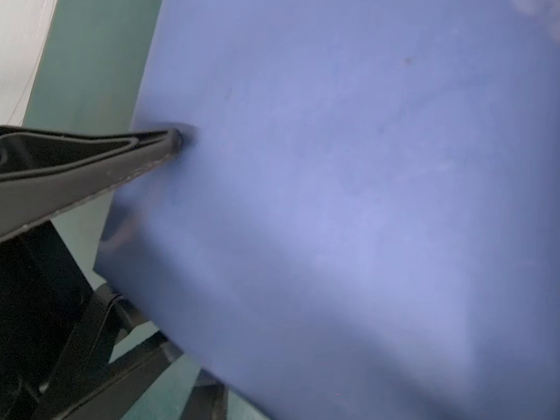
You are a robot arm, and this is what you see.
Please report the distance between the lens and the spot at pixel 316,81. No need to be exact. About 3 inches from the camera.
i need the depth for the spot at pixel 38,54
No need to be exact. 21 inches, roughly.
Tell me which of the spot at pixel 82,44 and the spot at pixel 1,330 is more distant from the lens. The spot at pixel 82,44 is more distant.
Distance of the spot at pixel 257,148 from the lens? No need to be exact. Looks like 3 inches.
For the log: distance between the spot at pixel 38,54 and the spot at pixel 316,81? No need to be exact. They're about 25 inches apart.
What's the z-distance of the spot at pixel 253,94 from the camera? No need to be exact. The spot at pixel 253,94 sits about 4 inches away.
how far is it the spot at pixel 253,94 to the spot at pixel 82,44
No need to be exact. Somewhere around 16 inches.
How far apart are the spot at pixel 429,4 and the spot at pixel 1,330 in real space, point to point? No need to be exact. ~6 inches
